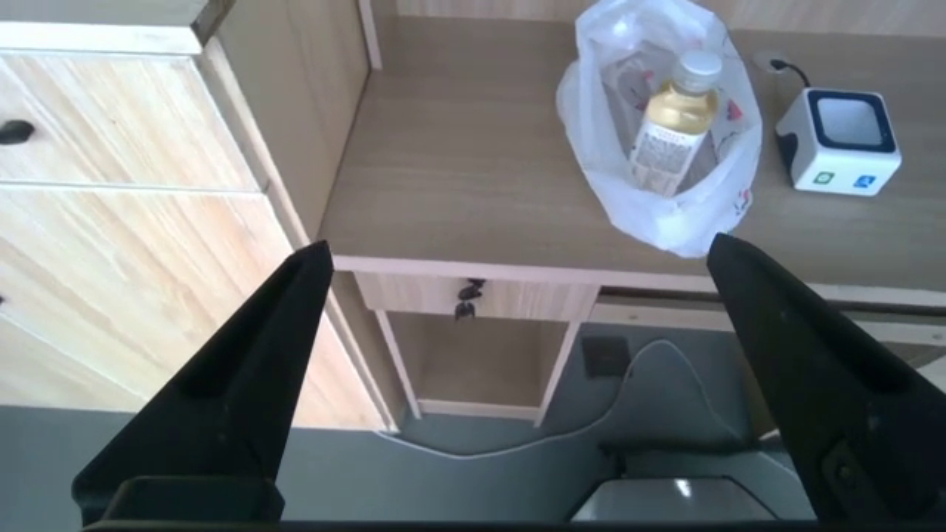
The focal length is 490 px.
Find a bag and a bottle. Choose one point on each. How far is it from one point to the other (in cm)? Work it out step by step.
Bag: pixel (636, 31), depth: about 62.4 cm
Bottle: pixel (685, 104), depth: about 43.7 cm
Difference across the image: about 16.2 cm
Depth difference = 62.4 - 43.7 = 18.7 cm
Total distance = sqrt(difference across the image^2 + depth difference^2) = sqrt(16.2^2 + 18.7^2) = 24.7 cm
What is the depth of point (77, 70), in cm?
33.1
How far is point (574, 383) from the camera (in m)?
1.176
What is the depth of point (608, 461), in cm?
108.0
